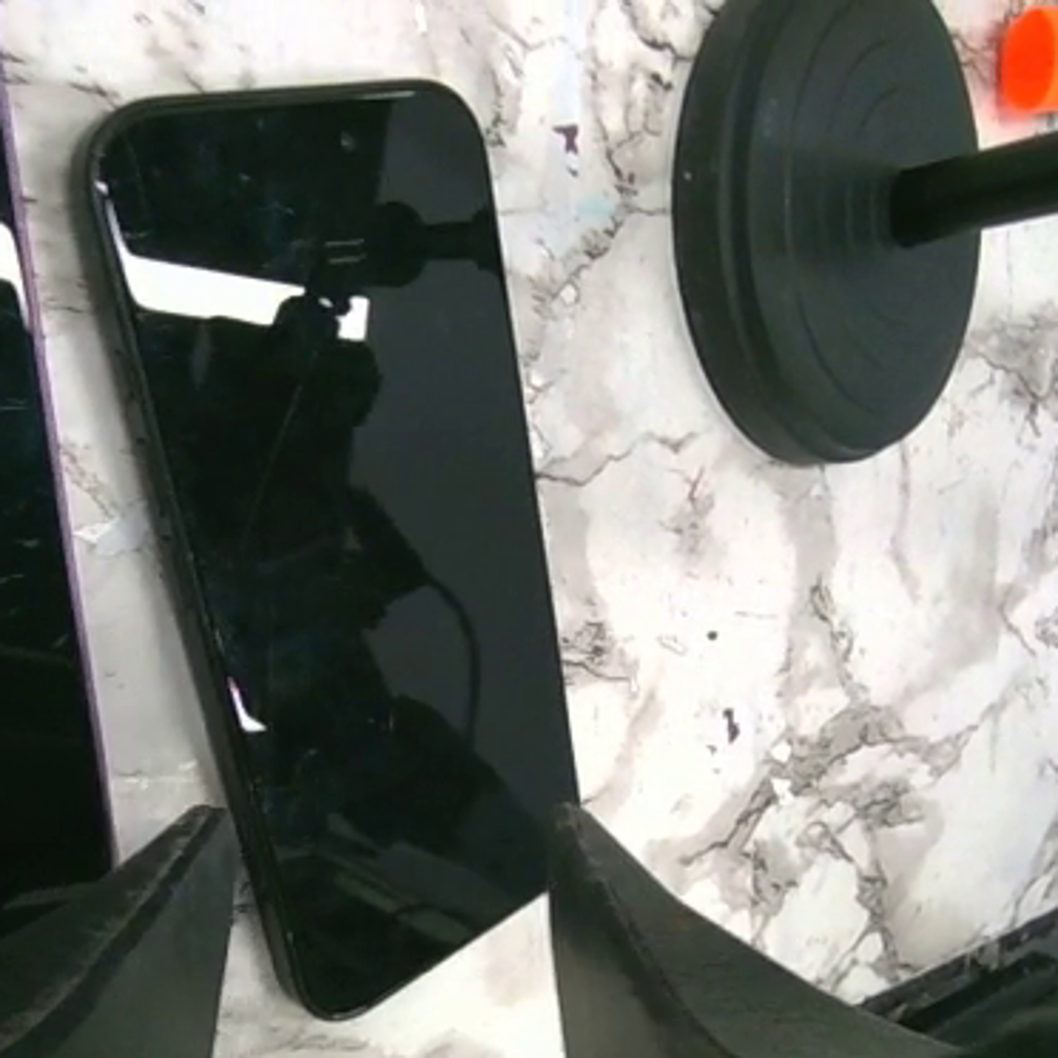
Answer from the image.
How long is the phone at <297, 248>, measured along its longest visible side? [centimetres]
14.7
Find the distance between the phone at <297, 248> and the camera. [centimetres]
16.5
